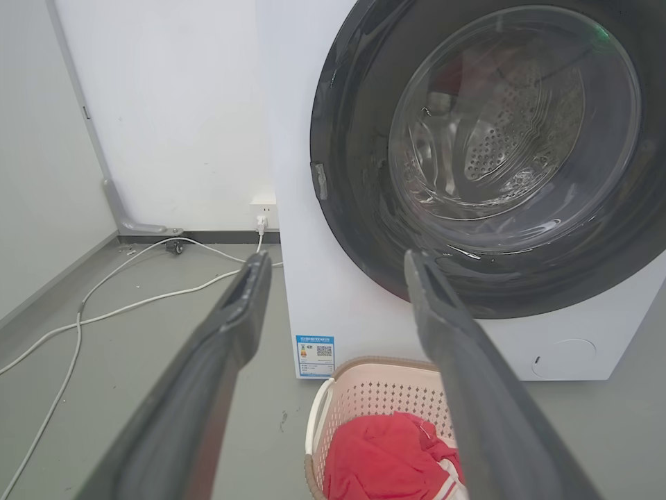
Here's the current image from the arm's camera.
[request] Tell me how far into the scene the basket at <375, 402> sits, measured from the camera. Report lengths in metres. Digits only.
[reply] 0.61
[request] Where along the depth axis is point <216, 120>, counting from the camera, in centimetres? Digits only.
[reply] 105
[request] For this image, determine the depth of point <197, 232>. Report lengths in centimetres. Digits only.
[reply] 128
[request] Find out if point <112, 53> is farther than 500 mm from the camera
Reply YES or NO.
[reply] YES
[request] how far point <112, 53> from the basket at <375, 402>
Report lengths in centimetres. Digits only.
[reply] 116
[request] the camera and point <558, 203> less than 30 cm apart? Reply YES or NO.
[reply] NO
